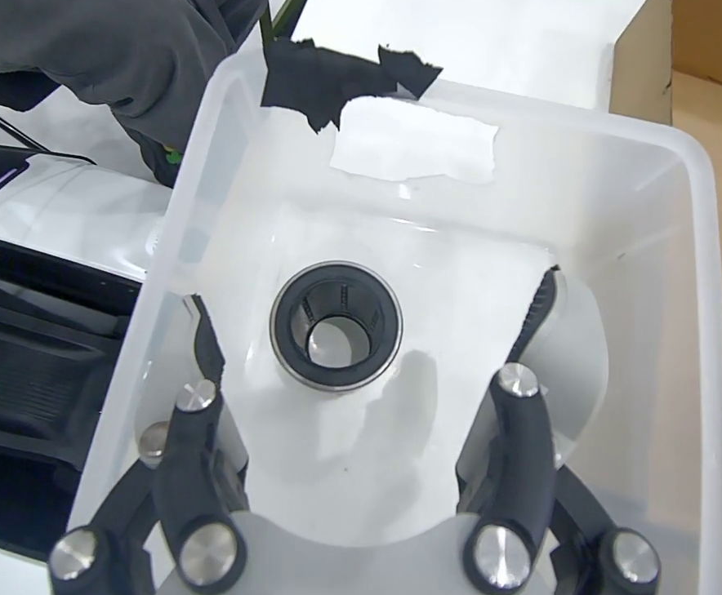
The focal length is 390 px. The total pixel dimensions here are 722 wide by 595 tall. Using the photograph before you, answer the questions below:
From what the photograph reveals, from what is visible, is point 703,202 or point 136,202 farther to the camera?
point 136,202

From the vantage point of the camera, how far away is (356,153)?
19.0 centimetres

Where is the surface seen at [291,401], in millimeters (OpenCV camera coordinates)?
(-38, 56, 213)

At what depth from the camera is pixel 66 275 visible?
19.29 inches

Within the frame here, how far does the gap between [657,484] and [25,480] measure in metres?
0.661

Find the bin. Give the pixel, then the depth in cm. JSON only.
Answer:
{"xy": [706, 280], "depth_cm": 13.1}

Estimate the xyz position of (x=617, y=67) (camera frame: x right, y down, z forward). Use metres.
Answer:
(0.187, -0.168, 0.265)

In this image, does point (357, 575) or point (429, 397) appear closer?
point (357, 575)

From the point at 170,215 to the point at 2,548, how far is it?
505mm

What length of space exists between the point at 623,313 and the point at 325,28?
10.75 inches

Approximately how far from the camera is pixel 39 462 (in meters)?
0.495

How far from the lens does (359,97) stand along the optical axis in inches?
6.13

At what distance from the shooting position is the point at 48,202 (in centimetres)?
47.9

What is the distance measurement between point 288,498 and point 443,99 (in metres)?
0.200

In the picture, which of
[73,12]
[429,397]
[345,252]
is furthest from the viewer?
[73,12]

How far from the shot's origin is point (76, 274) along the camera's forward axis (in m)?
0.480

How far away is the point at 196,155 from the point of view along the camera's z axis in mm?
139

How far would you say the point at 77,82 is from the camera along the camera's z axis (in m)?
0.400
